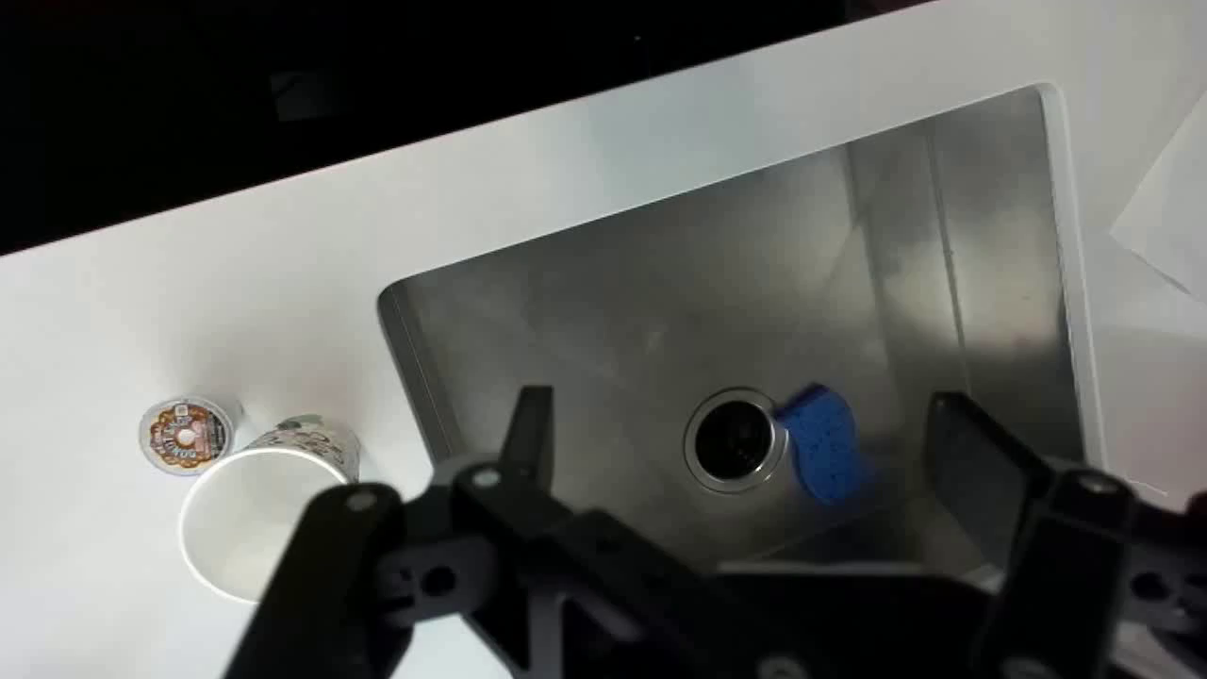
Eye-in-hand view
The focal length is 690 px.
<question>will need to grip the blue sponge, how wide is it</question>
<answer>Somewhere near 5.3 cm.</answer>
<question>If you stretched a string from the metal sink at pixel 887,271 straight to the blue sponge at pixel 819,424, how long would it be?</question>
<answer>Roughly 12.8 cm in a straight line.</answer>
